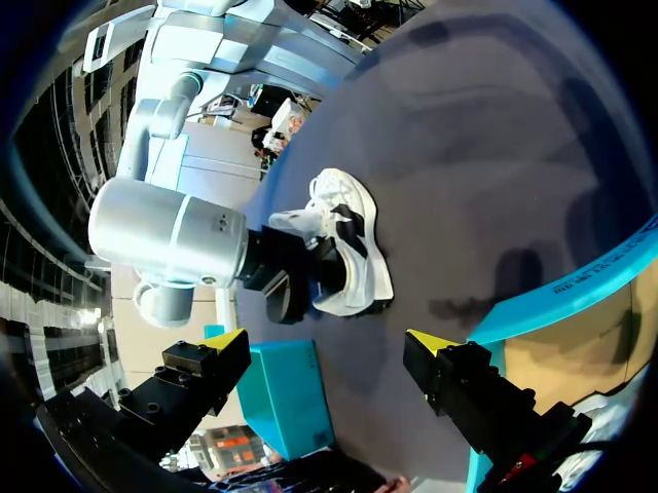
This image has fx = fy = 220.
Work out how far the white sneaker seen at 345,241 is from the point at 166,338.
=> Measured in 3D, the distance from the white sneaker seen at 345,241 to the point at 166,338 is 227.5 cm.
Estimate depth: the white sneaker seen at 345,241.
=> The white sneaker seen at 345,241 has a depth from the camera of 32.9 cm.
Can you tell how far the point at 375,356 is from the camera?
=> The camera's distance to the point at 375,356 comes out to 35.4 cm.
